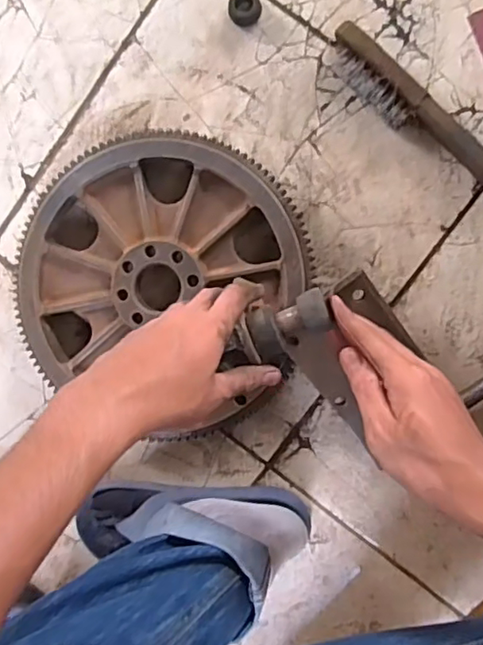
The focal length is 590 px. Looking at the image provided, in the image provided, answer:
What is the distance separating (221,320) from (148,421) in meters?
0.086

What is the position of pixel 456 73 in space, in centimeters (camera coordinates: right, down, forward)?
(22.0, -25.4, 59.7)

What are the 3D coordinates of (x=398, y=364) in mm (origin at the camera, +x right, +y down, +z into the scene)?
(99, 26, 369)

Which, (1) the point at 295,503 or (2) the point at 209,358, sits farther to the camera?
(1) the point at 295,503

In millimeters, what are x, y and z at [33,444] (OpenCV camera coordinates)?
(-105, 62, 298)

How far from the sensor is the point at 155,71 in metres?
0.637

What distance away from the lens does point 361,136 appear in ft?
2.024

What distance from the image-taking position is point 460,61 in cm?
59.6

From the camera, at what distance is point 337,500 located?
0.644m

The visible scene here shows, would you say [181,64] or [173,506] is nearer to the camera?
[173,506]

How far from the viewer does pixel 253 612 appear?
48.5 centimetres

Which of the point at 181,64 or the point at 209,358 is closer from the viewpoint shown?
the point at 209,358

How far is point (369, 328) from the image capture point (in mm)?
398

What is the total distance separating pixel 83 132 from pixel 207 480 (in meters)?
0.415

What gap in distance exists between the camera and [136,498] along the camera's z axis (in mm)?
624

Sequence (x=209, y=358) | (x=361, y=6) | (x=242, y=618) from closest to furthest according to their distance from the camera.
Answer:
(x=209, y=358) < (x=242, y=618) < (x=361, y=6)

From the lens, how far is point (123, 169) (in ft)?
1.984

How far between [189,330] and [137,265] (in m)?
0.263

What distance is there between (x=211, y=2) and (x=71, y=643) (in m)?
0.601

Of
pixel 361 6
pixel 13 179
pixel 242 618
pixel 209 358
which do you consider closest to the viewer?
pixel 209 358

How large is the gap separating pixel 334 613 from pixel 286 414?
0.733 feet

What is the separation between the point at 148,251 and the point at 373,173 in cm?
24.9

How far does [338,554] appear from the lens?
25.32 inches
